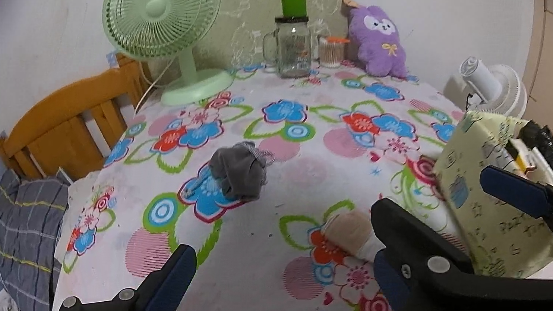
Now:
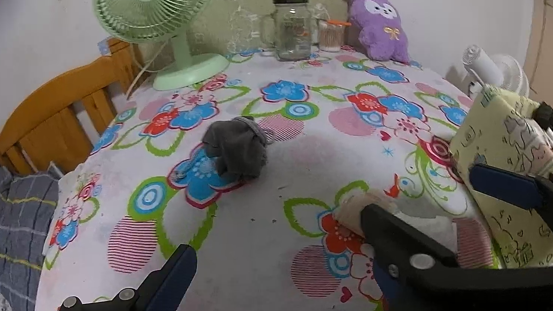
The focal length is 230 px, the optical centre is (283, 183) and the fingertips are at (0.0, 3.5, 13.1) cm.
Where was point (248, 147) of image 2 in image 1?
[249, 171]
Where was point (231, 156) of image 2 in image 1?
[234, 179]
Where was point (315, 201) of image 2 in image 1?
[306, 218]
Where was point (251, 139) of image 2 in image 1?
[252, 163]
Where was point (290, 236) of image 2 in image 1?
[284, 249]
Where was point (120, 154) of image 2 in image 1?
[133, 169]
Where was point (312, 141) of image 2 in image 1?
[306, 163]
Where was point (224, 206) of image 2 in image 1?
[228, 221]
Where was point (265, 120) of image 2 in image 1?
[265, 141]
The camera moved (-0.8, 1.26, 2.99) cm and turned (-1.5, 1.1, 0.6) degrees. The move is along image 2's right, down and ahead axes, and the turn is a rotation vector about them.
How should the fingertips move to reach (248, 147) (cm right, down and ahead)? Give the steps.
Match in image 1: (249, 171)
Lens distortion: small
With the camera's turn undone = (249, 171) rotated by (1.5, -1.1, -0.6) degrees = (244, 165)
Shift in y = 165 - 147 = 18 px
Pixels from centre = 165 - 183 = -18 px
Depth = (focal length * move down - pixels from centre * move ahead) / shift = (230 * 1.26 - (-18) * 2.99) / 18 = (289.8 - (-53.82)) / 18 = 343.62 / 18 = 19.1 cm
Right of the camera = (x - centre x) * depth / focal length = (248 - 283) * 19.1 / 230 = -2.9 cm
Down from the camera = (y - centre y) * depth / focal length = (147 - 183) * 19.1 / 230 = -3.0 cm
From the fingertips = (right, down, depth) - fingertips = (-2.9, -3.0, 19.1) - (0.0, 3.5, 13.1) = (-2.9, -6.5, 6.0) cm
Between the fingers? no
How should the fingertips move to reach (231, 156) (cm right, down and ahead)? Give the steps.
Match in image 1: (234, 179)
Lens distortion: small
With the camera's turn undone = (234, 179) rotated by (1.5, -1.1, -0.6) degrees = (229, 173)
Shift in y = 173 - 156 = 17 px
Pixels from centre = 173 - 183 = -10 px
Depth = (focal length * move down - pixels from centre * move ahead) / shift = (230 * 1.26 - (-10) * 2.99) / 17 = (289.8 - (-29.9)) / 17 = 319.7 / 17 = 18.8 cm
Right of the camera = (x - centre x) * depth / focal length = (231 - 283) * 18.8 / 230 = -4.3 cm
Down from the camera = (y - centre y) * depth / focal length = (156 - 183) * 18.8 / 230 = -2.2 cm
From the fingertips = (right, down, depth) - fingertips = (-4.3, -2.2, 18.8) - (0.0, 3.5, 13.1) = (-4.3, -5.7, 5.7) cm
Between the fingers? no
